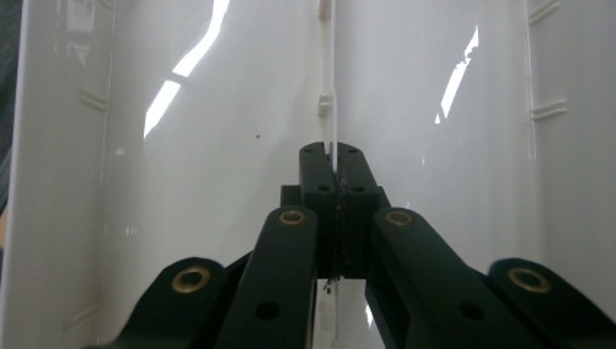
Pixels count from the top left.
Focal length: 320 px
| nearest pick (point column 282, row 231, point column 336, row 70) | point column 282, row 231 |
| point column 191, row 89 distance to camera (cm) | 18 |
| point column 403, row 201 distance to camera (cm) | 18 |
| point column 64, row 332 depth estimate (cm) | 14 |
